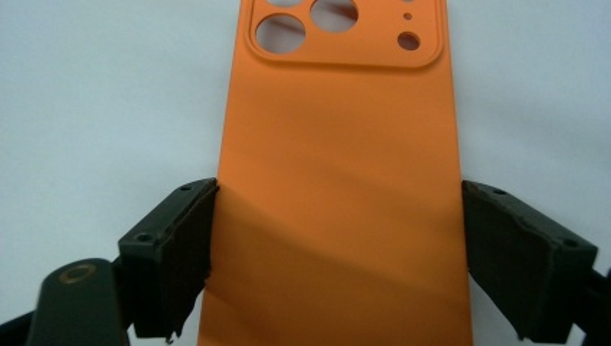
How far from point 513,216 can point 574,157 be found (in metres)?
0.067

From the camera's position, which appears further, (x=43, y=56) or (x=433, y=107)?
(x=43, y=56)

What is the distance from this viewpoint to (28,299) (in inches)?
4.25

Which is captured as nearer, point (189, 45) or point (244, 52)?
point (244, 52)

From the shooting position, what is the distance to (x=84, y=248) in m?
0.113

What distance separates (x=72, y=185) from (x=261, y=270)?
0.090 m

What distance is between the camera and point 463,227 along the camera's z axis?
8.1 cm

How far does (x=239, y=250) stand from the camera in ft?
0.263

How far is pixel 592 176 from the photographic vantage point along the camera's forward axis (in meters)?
0.106

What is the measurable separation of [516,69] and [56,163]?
0.592 ft

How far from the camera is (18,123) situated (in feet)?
0.416

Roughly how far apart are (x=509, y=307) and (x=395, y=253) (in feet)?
0.085

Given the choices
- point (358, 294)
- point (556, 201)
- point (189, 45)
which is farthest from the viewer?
point (189, 45)

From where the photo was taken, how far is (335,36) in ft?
0.306

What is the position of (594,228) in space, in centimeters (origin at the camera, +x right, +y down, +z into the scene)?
(9.5, 1.8, 10.3)

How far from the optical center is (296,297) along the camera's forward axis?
77 mm

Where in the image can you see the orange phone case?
[339,179]

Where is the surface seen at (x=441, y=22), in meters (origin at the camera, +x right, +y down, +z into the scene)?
(0.041, -0.046, 0.094)
